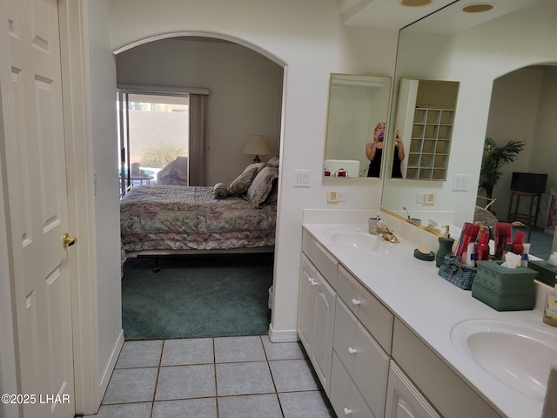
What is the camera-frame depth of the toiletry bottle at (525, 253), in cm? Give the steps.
Edge pixels: (526, 242), (525, 267)
Actual span parallel to the image plane: about 9.8 cm
Span in the image = sqrt((526 - 525)^2 + (267 - 242)^2) = 25 px
Focal length: about 380 px
Distance from the camera = focal length * actual span / span in the image = 380 * 9.8 / 25 = 149.0 cm
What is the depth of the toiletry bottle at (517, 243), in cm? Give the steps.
Edge pixels: (519, 230), (516, 254)
Actual span parallel to the image plane: about 9.6 cm
Span in the image = sqrt((519 - 516)^2 + (254 - 230)^2) = 24 px
Distance from the camera = focal length * actual span / span in the image = 380 * 9.6 / 24 = 152.0 cm
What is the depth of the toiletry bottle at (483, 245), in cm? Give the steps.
Edge pixels: (482, 229), (482, 260)
Actual span parallel to the image plane: about 13.2 cm
Span in the image = 260 - 229 = 31 px
Distance from the camera = focal length * actual span / span in the image = 380 * 13.2 / 31 = 161.8 cm
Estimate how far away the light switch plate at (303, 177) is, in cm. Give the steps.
Edge pixels: (302, 169), (302, 187)
Actual span parallel to the image plane: about 12.6 cm
Span in the image = 187 - 169 = 18 px
Distance from the camera = focal length * actual span / span in the image = 380 * 12.6 / 18 = 266.0 cm
